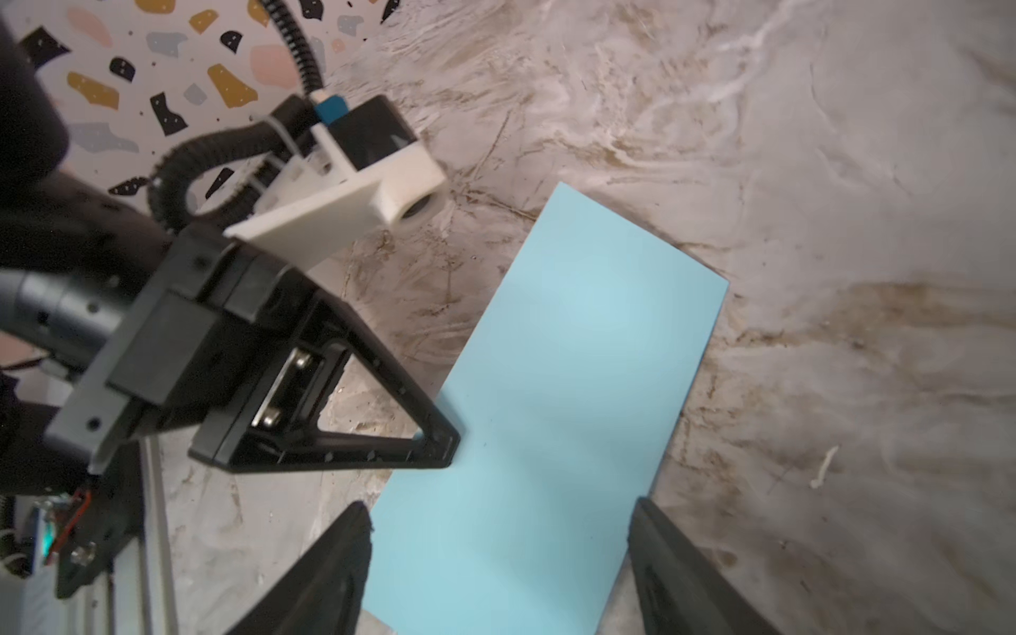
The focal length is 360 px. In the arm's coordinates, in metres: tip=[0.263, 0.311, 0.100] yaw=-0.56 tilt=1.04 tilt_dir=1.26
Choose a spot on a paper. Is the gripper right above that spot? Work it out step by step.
Paper: at (549, 411)
Where the gripper would land: (559, 522)
Offset right in the picture ~ 0.001 m
Offset up in the picture ~ 0.040 m
Picture right, in the arm's axes = (cos(yaw), sin(yaw)) = (cos(-0.56), sin(-0.56)) = (0.847, -0.531)
Picture up, in the arm's axes = (-sin(yaw), cos(yaw)) = (0.531, 0.847)
Move = offset right * picture right + offset up * picture up = 0.001 * (0.847, -0.531) + 0.040 * (0.531, 0.847) = (0.022, 0.033) m
New position = tip + move = (0.263, 0.311) + (0.022, 0.033) = (0.285, 0.344) m
Length of the move = sqrt(0.022**2 + 0.033**2) = 0.040 m
Lined up (within 0.02 m)? 0.040 >= 0.02, so no
